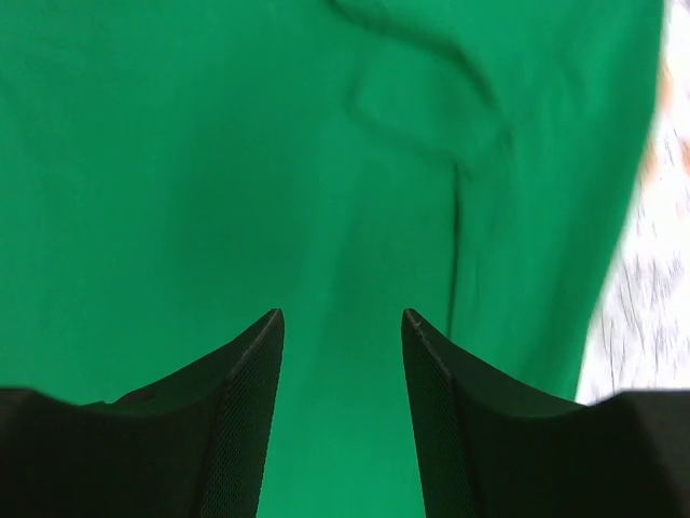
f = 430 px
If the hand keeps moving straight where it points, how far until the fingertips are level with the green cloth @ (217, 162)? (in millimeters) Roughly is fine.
About 95 mm along the axis.
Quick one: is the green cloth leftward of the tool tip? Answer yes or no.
yes
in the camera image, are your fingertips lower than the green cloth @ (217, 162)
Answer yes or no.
Yes.
